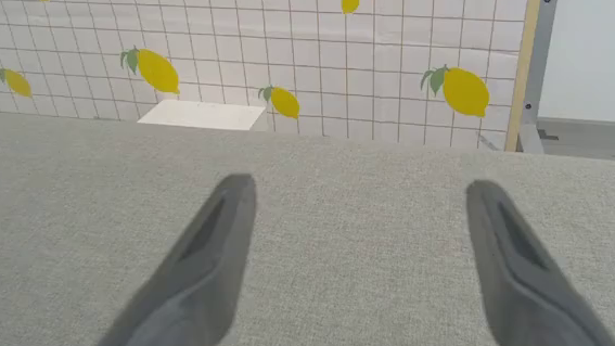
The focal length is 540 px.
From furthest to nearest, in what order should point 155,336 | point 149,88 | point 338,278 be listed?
point 149,88 → point 338,278 → point 155,336

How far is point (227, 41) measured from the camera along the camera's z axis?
0.989 meters

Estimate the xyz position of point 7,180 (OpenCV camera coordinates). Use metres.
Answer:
(-0.233, 0.006, 0.429)

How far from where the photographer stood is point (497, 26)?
0.838 metres

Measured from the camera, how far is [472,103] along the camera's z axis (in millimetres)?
918

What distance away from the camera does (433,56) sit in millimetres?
894

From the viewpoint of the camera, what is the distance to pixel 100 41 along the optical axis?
3.483 feet

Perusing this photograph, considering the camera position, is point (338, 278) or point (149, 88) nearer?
point (338, 278)

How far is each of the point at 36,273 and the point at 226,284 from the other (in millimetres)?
290

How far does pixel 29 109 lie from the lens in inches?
46.60

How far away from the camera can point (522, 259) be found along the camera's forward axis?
0.087 m

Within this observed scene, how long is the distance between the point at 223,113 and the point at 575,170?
0.740m

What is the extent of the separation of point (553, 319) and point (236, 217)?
5.3 centimetres

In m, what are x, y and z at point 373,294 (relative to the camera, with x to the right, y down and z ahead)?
(0.037, 0.067, 0.296)

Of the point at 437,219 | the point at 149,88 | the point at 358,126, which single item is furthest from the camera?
the point at 149,88

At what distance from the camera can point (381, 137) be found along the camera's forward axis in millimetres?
995

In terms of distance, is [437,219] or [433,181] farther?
[433,181]

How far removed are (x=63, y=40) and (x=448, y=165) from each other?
935 mm

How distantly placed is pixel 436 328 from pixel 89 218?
244mm

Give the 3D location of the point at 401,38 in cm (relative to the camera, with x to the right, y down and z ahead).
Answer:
(16.2, -22.9, 89.2)

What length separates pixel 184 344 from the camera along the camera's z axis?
7.6 cm

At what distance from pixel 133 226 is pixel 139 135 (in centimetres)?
15.2

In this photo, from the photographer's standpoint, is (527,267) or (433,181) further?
(433,181)
